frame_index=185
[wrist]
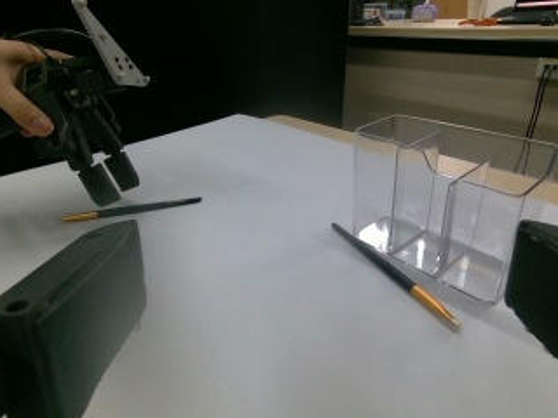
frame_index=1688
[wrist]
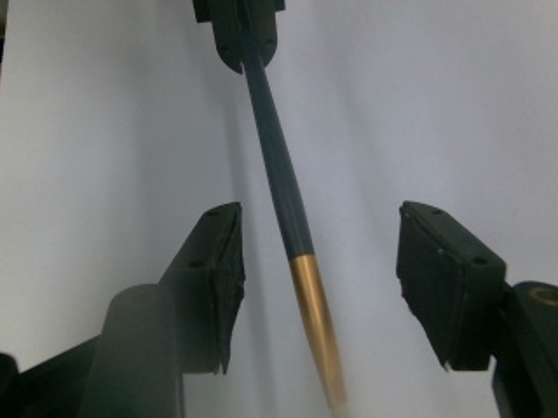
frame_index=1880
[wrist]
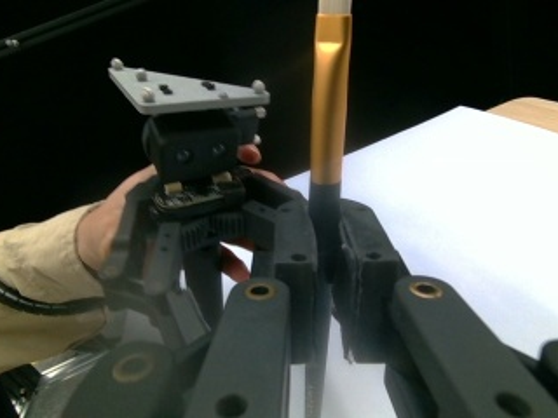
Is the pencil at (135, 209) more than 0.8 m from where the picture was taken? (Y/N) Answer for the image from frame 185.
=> N
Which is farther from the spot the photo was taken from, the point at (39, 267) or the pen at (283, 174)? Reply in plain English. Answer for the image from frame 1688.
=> Between the pen at (283, 174) and the point at (39, 267), the one that lies farther from the camera is the point at (39, 267).
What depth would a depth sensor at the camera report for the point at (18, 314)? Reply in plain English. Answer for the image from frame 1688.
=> The depth of the point at (18, 314) is 0.183 m.
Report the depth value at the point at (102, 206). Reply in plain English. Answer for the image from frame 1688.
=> The distance between the lens and the point at (102, 206) is 0.191 m.
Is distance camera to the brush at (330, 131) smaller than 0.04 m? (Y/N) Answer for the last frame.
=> N
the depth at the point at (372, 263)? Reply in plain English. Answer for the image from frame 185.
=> The camera depth at the point at (372, 263) is 0.306 m.
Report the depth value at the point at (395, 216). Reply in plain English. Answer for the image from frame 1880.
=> The image puts the point at (395, 216) at a depth of 0.379 m.
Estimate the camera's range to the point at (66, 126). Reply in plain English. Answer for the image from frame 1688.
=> Seen from the camera, the point at (66, 126) lies at a depth of 0.199 m.
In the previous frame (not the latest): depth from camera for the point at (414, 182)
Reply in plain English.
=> The distance from the camera to the point at (414, 182) is 0.187 m.
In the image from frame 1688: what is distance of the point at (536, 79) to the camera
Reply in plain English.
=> Looking through the camera, the point at (536, 79) is about 0.195 m away.
